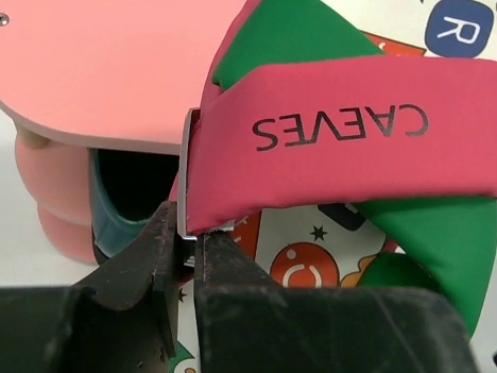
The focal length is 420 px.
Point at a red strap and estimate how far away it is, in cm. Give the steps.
Pixel: (365, 128)
Opposite edges: (342, 60), (359, 201)
Apparent size = sqrt((359 - 342)**2 + (201 - 60)**2) = 142 px
Actual size ~ 3.7 cm
Distance from the camera = focal length * actual size / apparent size = 420 * 3.7 / 142 = 10.9 cm
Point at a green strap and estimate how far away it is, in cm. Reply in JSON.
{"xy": [448, 234], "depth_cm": 11.0}
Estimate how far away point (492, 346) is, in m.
0.66
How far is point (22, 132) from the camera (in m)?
0.42
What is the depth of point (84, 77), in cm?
28.7
